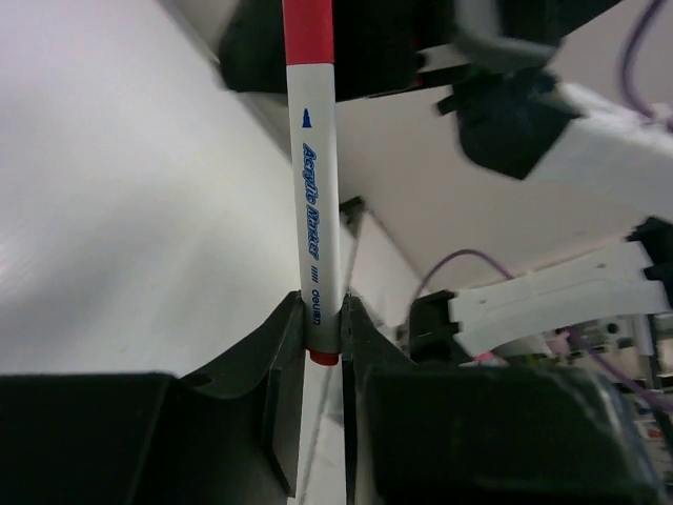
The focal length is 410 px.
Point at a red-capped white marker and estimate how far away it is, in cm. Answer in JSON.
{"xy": [307, 18], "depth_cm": 9.7}
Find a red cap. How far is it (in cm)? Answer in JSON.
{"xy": [323, 358], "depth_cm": 13.3}
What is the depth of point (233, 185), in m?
0.497
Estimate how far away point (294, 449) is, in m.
0.107
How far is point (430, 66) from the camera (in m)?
0.178
